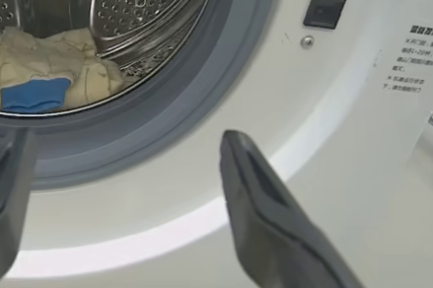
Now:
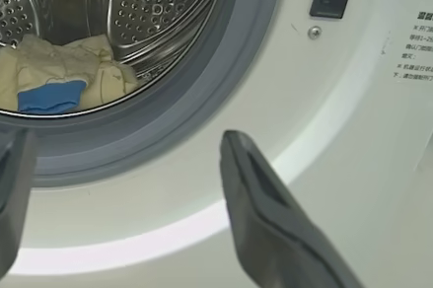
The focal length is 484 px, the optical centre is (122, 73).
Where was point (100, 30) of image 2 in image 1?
[82, 22]
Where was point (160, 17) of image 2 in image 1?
[143, 9]
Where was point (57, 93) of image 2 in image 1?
[41, 90]
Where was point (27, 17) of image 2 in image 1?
[7, 6]
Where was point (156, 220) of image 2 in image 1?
[141, 222]
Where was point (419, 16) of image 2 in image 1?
[412, 29]
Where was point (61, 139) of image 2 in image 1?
[47, 141]
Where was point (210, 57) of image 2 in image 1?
[202, 63]
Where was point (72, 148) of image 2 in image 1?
[58, 150]
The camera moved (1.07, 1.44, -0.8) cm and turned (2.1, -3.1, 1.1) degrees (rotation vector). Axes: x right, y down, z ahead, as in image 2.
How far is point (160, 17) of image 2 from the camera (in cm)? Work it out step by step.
Same point in image 1: (143, 9)
Lens distortion: small
Corrected for the turn = (143, 9) rotated by (-2.1, 3.1, -1.1) degrees = (168, 26)
Parallax in y = 26 − 17 = 9 px, too small to triangulate
Estimated depth ≈ 59.5 cm
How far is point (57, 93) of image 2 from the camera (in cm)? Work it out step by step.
Same point in image 1: (41, 90)
Lens distortion: small
Corrected for the turn = (41, 90) rotated by (-2.1, 3.1, -1.1) degrees = (68, 109)
Parallax in y = 109 − 93 = 16 px
Pixels from centre = 109 − 73 = 36 px
Depth = (focal length × move down − pixels from centre × move ahead) / parallax = (484 × 1.44 − 36 × (-0.8)) / 16 = (696.96 − (-28.8)) / 16 = 725.76 / 16 = 45.4 cm
